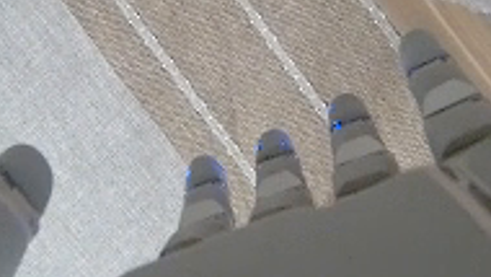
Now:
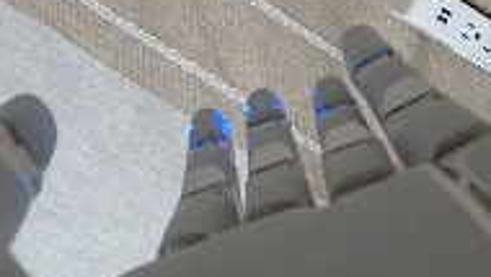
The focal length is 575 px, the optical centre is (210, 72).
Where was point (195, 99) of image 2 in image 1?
[194, 142]
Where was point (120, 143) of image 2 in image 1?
[101, 156]
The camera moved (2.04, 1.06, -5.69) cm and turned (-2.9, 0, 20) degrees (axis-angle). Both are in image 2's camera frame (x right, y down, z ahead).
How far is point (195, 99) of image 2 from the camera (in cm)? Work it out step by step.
In image 1: (194, 142)
Lens distortion: small, but non-square pixels can throw off triangulation
Depth: about 72.7 cm
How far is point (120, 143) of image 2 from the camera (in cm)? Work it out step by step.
In image 1: (101, 156)
Lens distortion: small, but non-square pixels can throw off triangulation
Depth: about 73.2 cm
